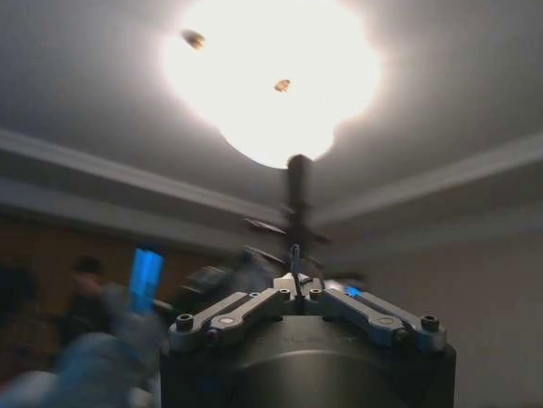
Operator: what is distance of the spot at (188, 103) to the camera
Give it in feet. Answer in a sentence.
Robot: The spot at (188, 103) has a depth from the camera of 7.9 ft.
Operator: What's the camera's distance to the spot at (227, 62)? Give it in feet. Answer in a sentence.
Robot: The z-distance from the camera to the spot at (227, 62) is 6.5 ft.
Operator: Which of the spot at (109, 30) and the spot at (319, 226) is at the front, depth-wise? Answer in a sentence.
Robot: Comparing the spot at (109, 30) and the spot at (319, 226), the smaller distance from the camera belongs to the spot at (109, 30).
Operator: What is the true 3D distance from the spot at (431, 215) to the spot at (109, 30)? Give it in feet. Answer in a sentence.
Robot: From the spot at (431, 215) to the spot at (109, 30) it is 10.9 ft.
Operator: Which is farther out, the spot at (493, 295) or the spot at (35, 229)? Answer in a sentence.
Robot: When the spot at (493, 295) and the spot at (35, 229) are compared by camera distance, the farther is the spot at (35, 229).
Operator: Could you estimate how far the spot at (431, 215) is from the camera? Give it in feet. Answer in a sentence.
Robot: The z-distance from the camera to the spot at (431, 215) is 12.5 ft.
Operator: Distance between the spot at (188, 103) and the spot at (227, 62) please
Give it in feet. Answer in a sentence.
Robot: The spot at (188, 103) and the spot at (227, 62) sit about 1.7 ft from each other.
Operator: how far is it the spot at (493, 295) to the spot at (319, 226)
Give it in feet. Answer in a sentence.
Robot: The estimated distance from the spot at (319, 226) to the spot at (493, 295) is 6.2 ft.
